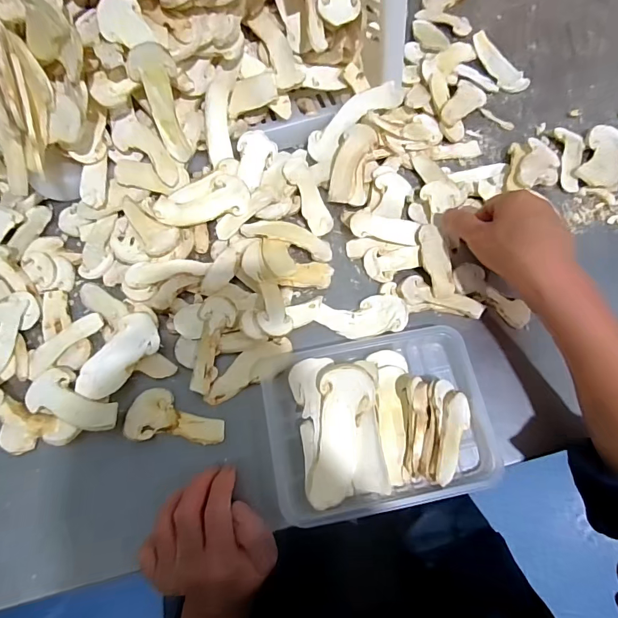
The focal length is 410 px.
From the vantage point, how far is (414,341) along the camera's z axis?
1.226 ft

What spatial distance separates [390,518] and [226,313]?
1.022 ft

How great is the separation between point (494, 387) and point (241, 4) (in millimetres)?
434

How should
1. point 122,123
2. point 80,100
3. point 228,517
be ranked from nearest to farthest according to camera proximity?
point 228,517 → point 80,100 → point 122,123

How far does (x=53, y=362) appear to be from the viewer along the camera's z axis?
1.218 feet

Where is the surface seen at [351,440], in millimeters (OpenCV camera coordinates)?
(35, 108, 337)

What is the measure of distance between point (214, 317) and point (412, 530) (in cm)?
33.4

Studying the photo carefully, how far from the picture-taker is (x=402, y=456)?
33.5cm

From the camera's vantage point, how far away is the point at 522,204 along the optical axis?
0.343 meters

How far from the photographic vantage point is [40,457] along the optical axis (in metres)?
0.348

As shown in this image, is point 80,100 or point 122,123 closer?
point 80,100

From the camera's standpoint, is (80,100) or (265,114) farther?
(265,114)

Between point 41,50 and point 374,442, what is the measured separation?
0.427 meters

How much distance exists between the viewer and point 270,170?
1.424 feet

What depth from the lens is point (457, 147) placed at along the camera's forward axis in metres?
0.457

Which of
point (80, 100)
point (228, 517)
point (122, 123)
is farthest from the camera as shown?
point (122, 123)

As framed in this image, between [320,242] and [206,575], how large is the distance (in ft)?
0.978

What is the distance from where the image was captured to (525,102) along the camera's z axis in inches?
19.11

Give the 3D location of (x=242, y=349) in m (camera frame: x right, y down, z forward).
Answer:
(-0.061, 0.037, 0.378)

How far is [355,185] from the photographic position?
0.421 metres

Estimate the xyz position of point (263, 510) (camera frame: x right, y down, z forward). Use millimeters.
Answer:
(-37, 162, 330)

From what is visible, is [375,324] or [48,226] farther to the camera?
[48,226]

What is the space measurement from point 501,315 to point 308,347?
18.6 centimetres
